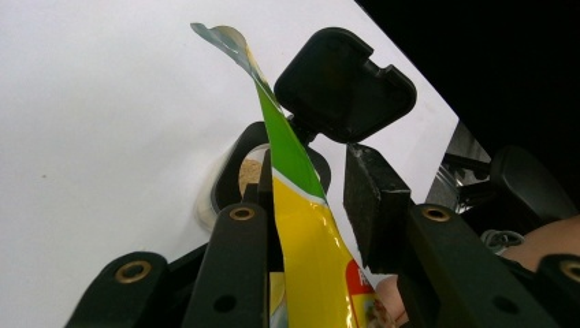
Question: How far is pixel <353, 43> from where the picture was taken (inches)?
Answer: 6.1 in

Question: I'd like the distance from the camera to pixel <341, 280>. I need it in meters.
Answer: 0.077 m

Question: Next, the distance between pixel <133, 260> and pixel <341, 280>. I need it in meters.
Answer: 0.050 m

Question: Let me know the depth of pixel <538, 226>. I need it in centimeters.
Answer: 36.3 cm

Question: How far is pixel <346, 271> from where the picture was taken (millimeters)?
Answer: 79 mm

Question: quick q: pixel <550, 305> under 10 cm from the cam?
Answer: yes

